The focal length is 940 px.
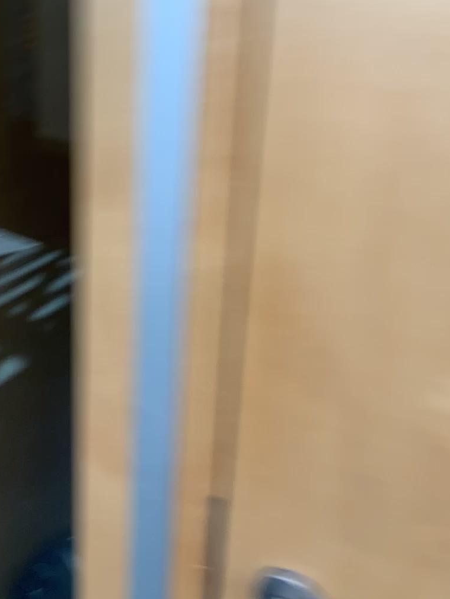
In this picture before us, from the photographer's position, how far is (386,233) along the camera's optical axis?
1.76 ft

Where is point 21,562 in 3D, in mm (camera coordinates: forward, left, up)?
(1668, 353, -453)

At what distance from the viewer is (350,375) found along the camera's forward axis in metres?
0.59

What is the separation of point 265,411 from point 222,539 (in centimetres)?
13

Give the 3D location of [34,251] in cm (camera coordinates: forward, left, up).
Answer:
(128, 26, 7)

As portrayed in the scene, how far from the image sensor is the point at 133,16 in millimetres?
575

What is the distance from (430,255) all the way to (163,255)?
0.60 feet

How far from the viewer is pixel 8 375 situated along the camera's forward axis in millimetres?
1460

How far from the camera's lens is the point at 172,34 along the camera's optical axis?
1.83 feet

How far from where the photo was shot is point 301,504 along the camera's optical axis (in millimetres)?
652

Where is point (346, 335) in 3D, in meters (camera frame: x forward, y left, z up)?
(0.58, -0.07, -0.02)

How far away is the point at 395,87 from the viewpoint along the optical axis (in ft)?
1.64

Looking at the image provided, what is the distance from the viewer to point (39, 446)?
62.8 inches

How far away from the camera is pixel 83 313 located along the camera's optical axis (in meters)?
0.75
